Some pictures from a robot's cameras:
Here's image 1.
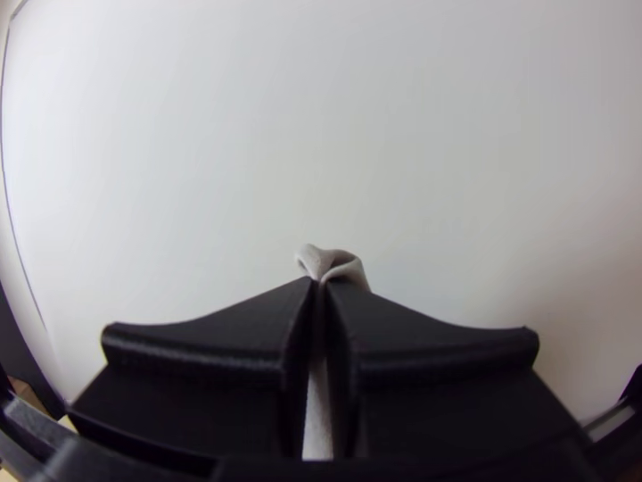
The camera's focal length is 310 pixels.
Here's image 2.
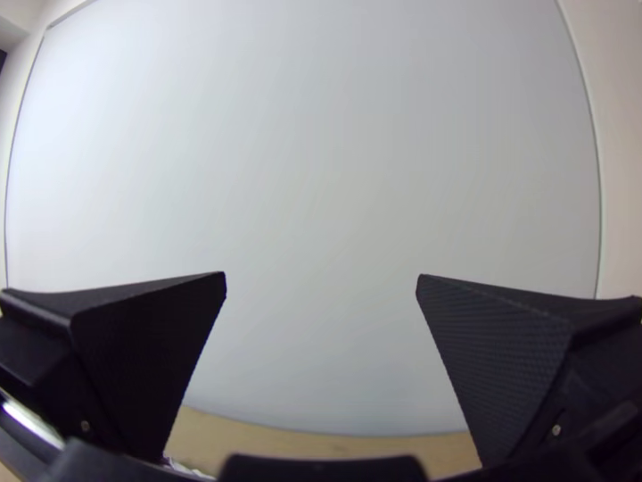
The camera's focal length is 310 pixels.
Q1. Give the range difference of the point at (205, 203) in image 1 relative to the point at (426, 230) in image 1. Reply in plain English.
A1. Estimated 5.6 cm.

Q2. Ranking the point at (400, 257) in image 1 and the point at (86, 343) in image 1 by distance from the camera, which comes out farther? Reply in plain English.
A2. I'd go with the point at (86, 343) in image 1.

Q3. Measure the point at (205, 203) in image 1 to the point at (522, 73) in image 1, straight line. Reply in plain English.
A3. Roughly 44.8 cm in a straight line.

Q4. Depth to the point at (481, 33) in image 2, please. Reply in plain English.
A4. Depth: 47.2 cm.

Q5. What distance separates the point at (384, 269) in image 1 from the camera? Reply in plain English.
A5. That's 37.9 cm.

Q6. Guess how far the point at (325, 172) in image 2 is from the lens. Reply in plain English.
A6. About 54.1 cm from the camera.

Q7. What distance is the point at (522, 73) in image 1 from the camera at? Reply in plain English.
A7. Estimated at 26.0 cm.

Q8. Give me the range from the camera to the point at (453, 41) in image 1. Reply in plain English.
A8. Somewhere near 26.9 cm.

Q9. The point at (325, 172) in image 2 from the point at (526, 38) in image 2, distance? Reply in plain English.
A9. My estimate is 56.2 cm.

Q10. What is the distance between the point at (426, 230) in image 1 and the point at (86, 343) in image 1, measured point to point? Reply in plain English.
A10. About 90.4 cm, straight-line.

